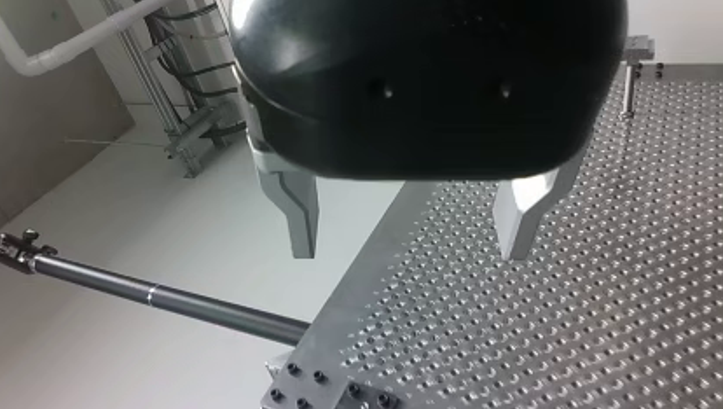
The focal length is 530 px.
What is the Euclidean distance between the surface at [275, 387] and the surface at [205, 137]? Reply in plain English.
Straight-line distance, the surface at [275, 387] to the surface at [205, 137]: 2.11 m.
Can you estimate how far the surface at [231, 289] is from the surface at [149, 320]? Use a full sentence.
The actual distance between the surface at [149, 320] and the surface at [231, 289] is close to 0.31 m.
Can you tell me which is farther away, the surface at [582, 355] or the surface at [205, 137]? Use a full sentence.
Of the surface at [582, 355] and the surface at [205, 137], the more distant from the viewpoint is the surface at [205, 137].
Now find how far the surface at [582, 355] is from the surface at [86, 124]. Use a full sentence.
The real-world distance between the surface at [86, 124] and the surface at [582, 355] is approximately 2.75 m.
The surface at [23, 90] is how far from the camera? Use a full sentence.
Relative to the camera, the surface at [23, 90] sits at a depth of 2.41 m.
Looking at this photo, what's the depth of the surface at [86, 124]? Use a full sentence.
The surface at [86, 124] appears at a camera distance of 2.67 m.
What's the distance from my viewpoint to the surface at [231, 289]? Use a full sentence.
The z-distance from the camera to the surface at [231, 289] is 1.71 m.
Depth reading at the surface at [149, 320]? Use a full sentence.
The picture puts the surface at [149, 320] at a depth of 1.77 m.
